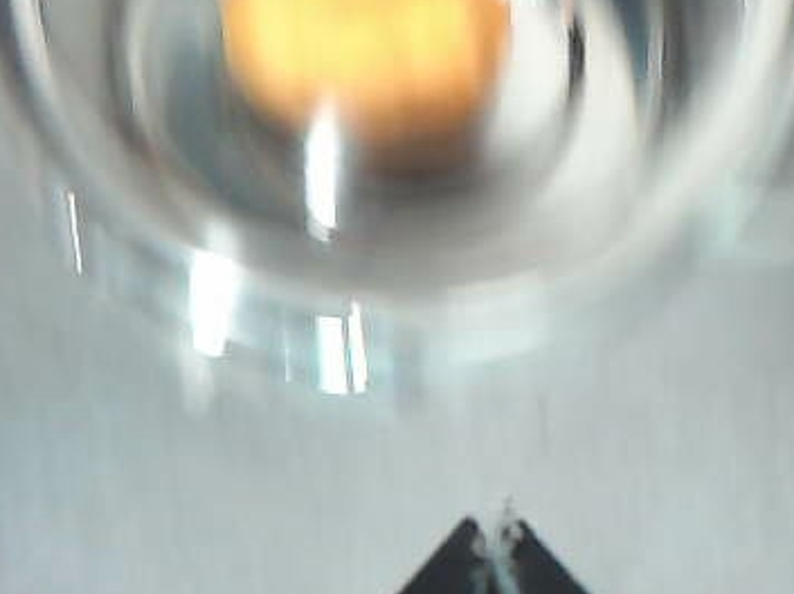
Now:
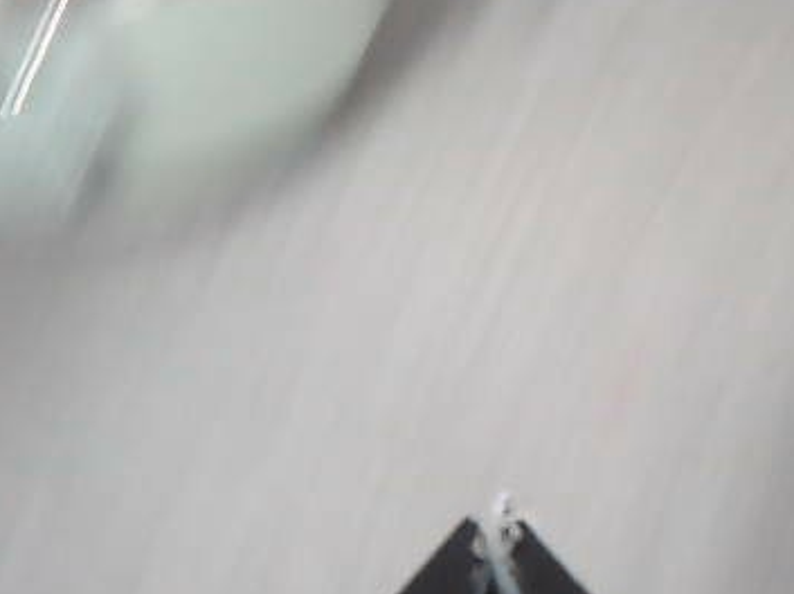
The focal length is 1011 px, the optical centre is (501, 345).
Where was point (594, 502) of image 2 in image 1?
out of view
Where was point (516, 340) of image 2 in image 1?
[791, 567]
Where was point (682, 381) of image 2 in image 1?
out of view
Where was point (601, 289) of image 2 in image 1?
out of view
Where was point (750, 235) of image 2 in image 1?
out of view
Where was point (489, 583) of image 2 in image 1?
on the gripper
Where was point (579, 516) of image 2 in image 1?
out of view
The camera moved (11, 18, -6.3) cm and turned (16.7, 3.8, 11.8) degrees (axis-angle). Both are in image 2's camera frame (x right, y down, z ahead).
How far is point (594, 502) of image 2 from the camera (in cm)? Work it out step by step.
In image 1: out of view, so can't triangulate
Depth by eye ≈ 40.7 cm
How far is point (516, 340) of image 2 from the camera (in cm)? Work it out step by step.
In image 1: (791, 567)
Lens distortion: small
Without the rotation = (791, 567) rotated by (-16.7, -3.8, -11.8) degrees = (821, 830)
Disparity in y = 830 − 340 = 490 px
Pixels from centre = 830 − 345 = 485 px
Depth = (focal length × move down − pixels from centre × move ahead) / disparity = (1011 × 18 − 485 × (-6.3)) / 490 = (18198 − (-3055.5)) / 490 = 21253.5 / 490 = 43.4 cm
